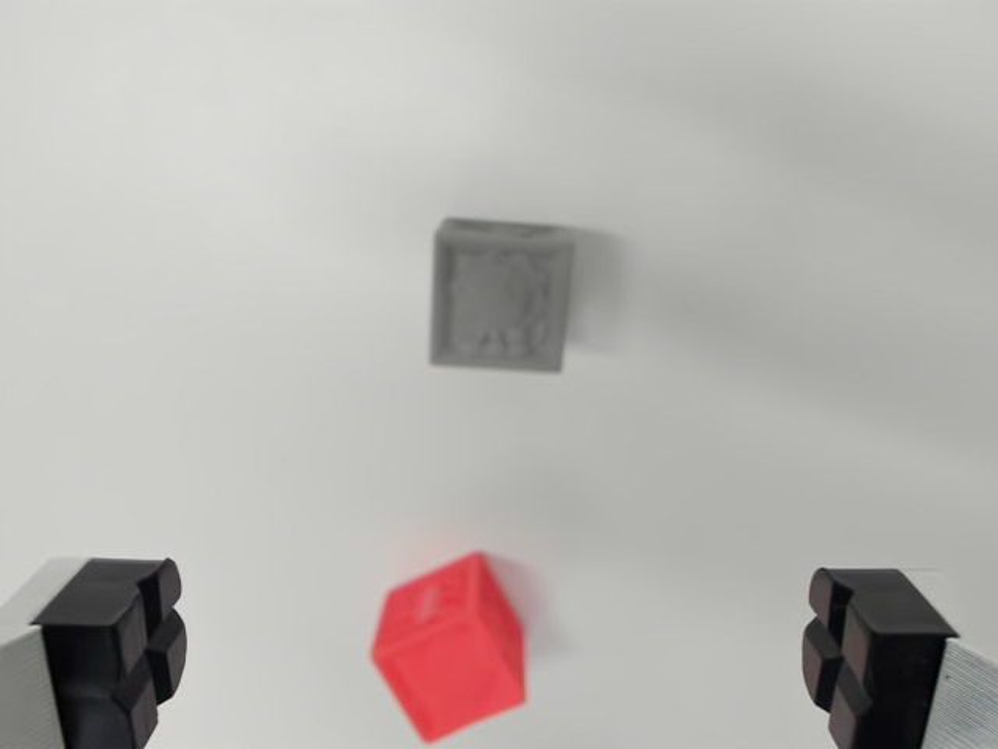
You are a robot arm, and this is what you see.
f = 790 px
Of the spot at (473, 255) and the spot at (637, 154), the spot at (473, 255) is higher.
